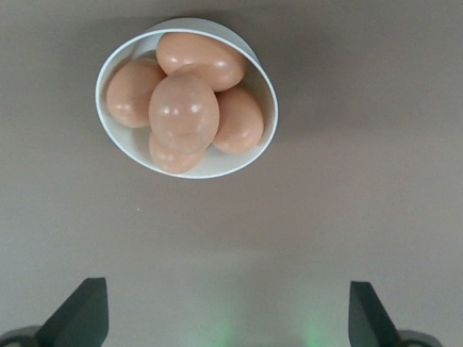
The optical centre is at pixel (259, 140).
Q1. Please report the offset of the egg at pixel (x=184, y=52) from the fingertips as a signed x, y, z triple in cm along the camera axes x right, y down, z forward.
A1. (-3.5, -11.4, 9.0)

